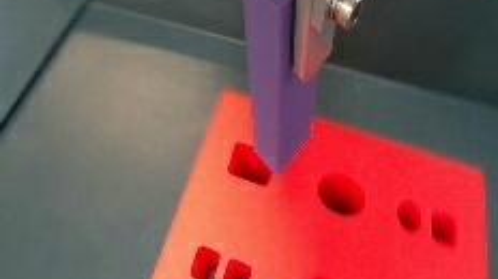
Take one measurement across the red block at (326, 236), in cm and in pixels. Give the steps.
Actual size ≈ 23.9 cm
Endpoints: (168, 236), (486, 236)
Size in the image = 486 - 168 = 318 px
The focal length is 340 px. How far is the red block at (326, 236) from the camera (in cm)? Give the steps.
Distance = focal length * actual size / size in the image = 340 * 23.9 / 318 = 25.6 cm
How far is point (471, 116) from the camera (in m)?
0.350
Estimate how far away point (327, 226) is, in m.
0.255
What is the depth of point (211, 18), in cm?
40.8
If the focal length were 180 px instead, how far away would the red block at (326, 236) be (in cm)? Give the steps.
Distance = focal length * actual size / size in the image = 180 * 23.9 / 318 = 13.5 cm
